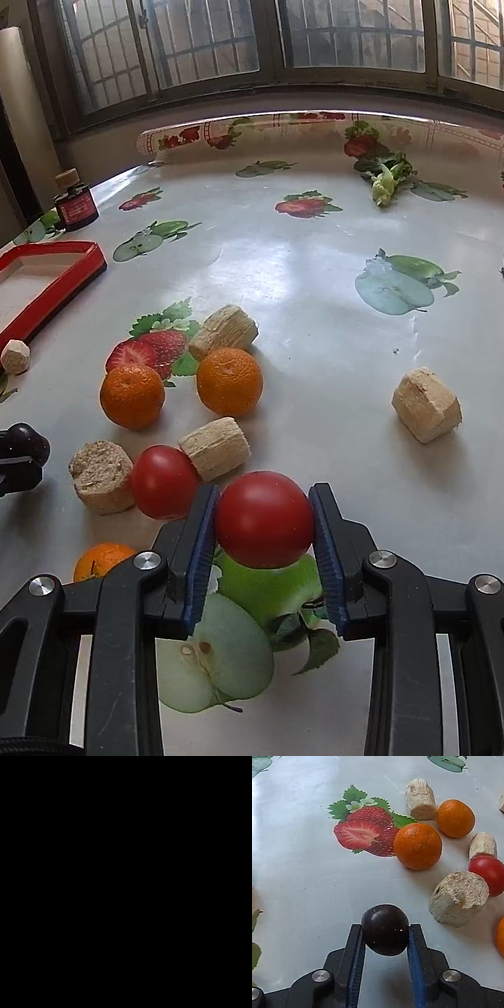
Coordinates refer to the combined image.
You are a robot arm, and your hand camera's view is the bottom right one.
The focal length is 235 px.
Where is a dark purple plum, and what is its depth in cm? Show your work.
Location: (385, 929)
Edges: (384, 903), (384, 955)
Apparent size = 955 - 903 = 52 px
Real size ≈ 2.6 cm
Distance = focal length · real size / apparent size = 235 · 2.6 / 52 = 11.8 cm
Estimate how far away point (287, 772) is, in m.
0.235
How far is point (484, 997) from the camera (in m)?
0.063
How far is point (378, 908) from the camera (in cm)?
11.5
